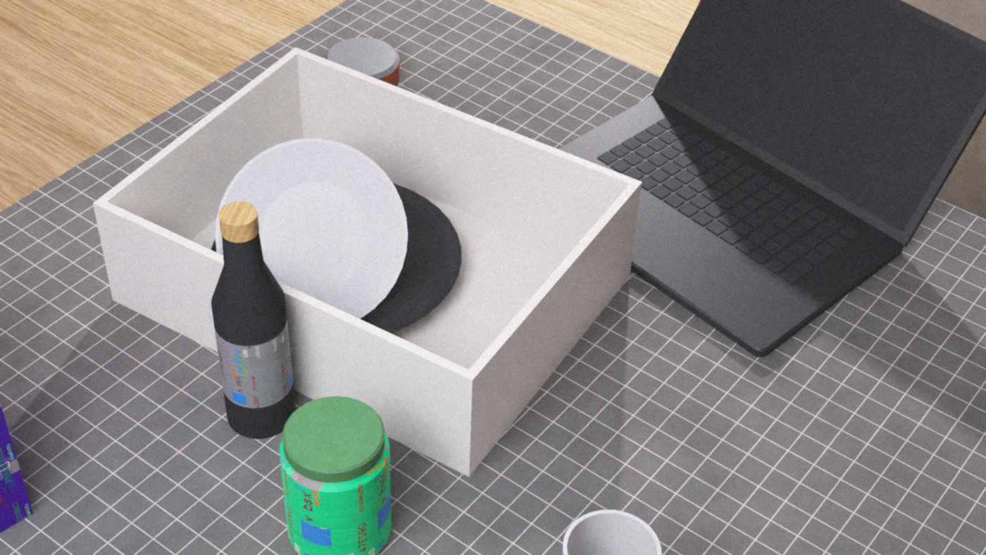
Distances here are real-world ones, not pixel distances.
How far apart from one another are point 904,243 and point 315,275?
0.591 metres

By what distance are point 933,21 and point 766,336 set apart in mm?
375

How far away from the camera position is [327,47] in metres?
1.691

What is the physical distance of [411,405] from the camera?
1.204 metres

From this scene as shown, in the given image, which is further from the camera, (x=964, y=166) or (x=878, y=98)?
(x=964, y=166)

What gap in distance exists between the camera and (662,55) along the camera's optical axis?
2811 millimetres

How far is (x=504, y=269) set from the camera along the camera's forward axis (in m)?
1.411

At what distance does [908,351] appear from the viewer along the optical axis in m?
1.349

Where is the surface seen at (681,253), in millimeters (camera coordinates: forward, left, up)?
(1423, -187, 24)

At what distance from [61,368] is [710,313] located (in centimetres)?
60.4

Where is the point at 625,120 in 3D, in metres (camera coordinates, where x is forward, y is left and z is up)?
(1.583, -0.146, 0.173)

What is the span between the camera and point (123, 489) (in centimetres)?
120.0

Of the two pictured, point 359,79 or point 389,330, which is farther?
point 359,79

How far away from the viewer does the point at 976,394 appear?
1.311 meters

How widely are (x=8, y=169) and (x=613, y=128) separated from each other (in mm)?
1338

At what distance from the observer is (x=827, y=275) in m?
1.406

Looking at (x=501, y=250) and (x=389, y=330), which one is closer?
(x=389, y=330)
